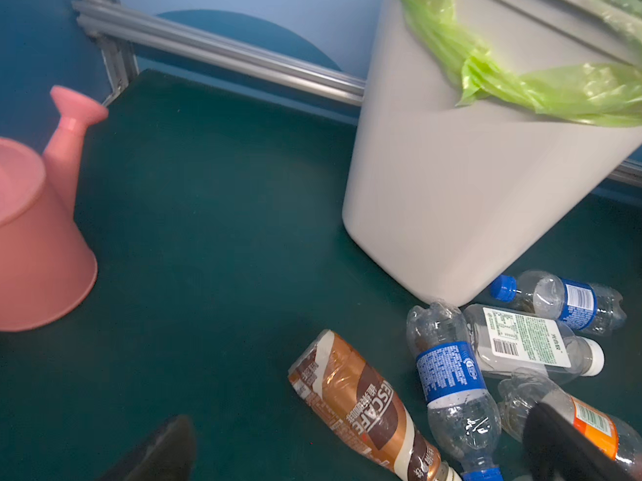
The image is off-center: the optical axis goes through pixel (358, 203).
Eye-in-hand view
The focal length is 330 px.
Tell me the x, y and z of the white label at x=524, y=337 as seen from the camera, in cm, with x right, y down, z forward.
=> (18.4, 10.1, 35.4)
